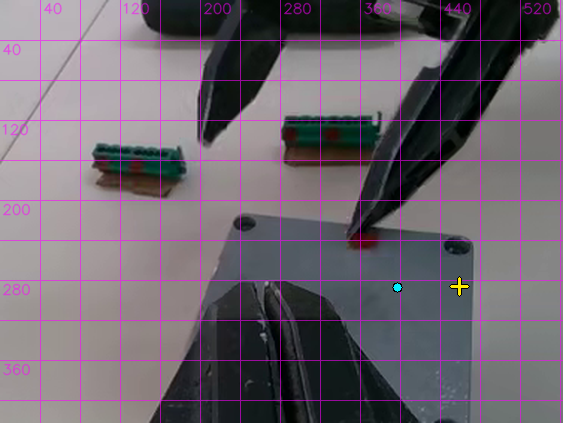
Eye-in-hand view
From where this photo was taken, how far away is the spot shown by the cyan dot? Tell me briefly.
About 6.5 inches from the camera.
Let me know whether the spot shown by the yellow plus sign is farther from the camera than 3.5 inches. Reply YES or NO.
YES
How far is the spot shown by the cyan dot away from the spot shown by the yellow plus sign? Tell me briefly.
The distance is about 0.6 inches.
